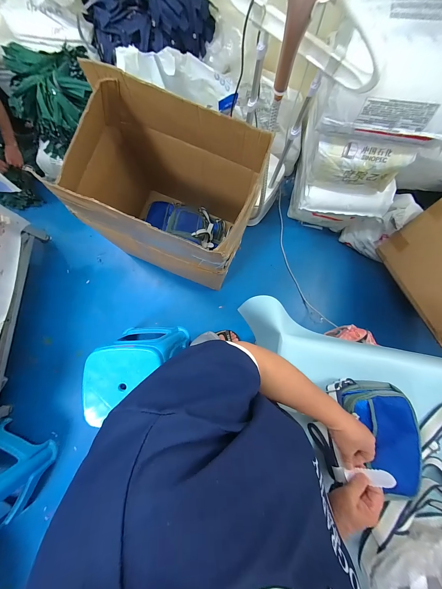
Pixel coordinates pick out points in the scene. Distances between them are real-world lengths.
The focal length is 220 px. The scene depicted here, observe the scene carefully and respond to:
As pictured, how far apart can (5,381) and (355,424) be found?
1450 mm

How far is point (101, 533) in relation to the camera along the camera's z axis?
10.8 cm

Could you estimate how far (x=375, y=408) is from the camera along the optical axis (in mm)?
439

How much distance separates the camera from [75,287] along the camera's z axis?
3.900 ft

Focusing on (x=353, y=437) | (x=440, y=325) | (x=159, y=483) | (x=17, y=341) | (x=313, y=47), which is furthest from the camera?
(x=17, y=341)

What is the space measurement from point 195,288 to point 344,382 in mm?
910

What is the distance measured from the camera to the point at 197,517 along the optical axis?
12.6cm

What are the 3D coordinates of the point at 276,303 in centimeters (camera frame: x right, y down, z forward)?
(14.4, 2.3, 58.0)

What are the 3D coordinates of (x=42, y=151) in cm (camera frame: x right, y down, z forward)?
(-88.9, -71.4, 110.6)

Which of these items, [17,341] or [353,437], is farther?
[17,341]

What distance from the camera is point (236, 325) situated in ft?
4.036

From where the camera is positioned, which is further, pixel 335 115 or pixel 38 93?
pixel 38 93

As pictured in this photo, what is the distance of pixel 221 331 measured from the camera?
1181 mm

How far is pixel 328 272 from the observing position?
1305mm

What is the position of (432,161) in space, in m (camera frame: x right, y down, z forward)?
(0.837, -0.527, 0.878)

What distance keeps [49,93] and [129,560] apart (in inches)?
55.19

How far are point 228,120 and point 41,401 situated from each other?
1478 millimetres

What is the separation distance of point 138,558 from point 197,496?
0.037 metres

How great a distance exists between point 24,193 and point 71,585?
158.9cm

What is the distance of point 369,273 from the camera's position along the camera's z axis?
1.228 metres

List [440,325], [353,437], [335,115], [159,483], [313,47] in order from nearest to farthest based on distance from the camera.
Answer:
1. [159,483]
2. [353,437]
3. [313,47]
4. [335,115]
5. [440,325]

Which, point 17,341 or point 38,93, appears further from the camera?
point 17,341

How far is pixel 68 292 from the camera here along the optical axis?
118.0cm
